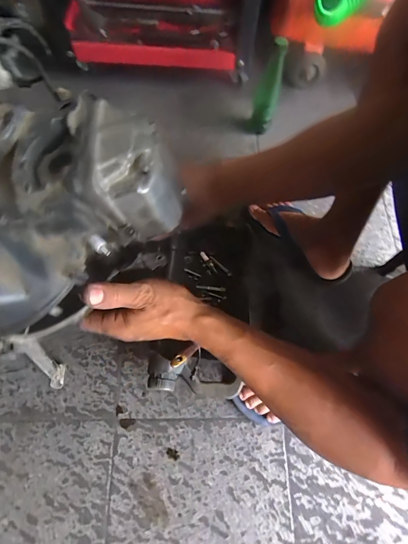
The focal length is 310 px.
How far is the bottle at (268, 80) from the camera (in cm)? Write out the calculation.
Edges: (284, 38), (255, 133)
Physical size ≈ 23.4 cm
Size in the image = sqrt((284 - 255)^2 + (133 - 38)^2) = 99 px
Depth = focal length * physical size / size in the image = 310 * 23.4 / 99 = 73.3 cm
